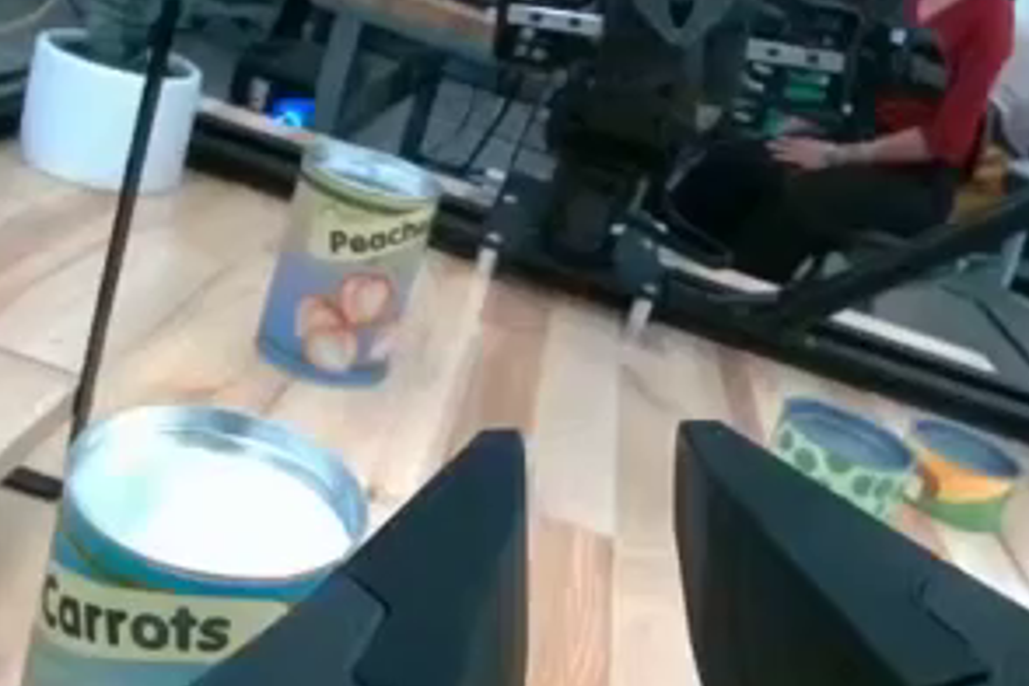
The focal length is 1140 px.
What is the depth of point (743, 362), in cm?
74.3
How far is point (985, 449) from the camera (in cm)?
64.3
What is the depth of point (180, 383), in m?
0.50
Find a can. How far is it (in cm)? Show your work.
Pixel: (362, 211)
Edge pixels: (319, 380), (377, 156)
Apparent size = sqrt((377 - 319)**2 + (380 - 156)**2) = 231 px
True size ~ 11.0 cm
Distance from the camera = focal length * true size / apparent size = 1140 * 11.0 / 231 = 54.3 cm
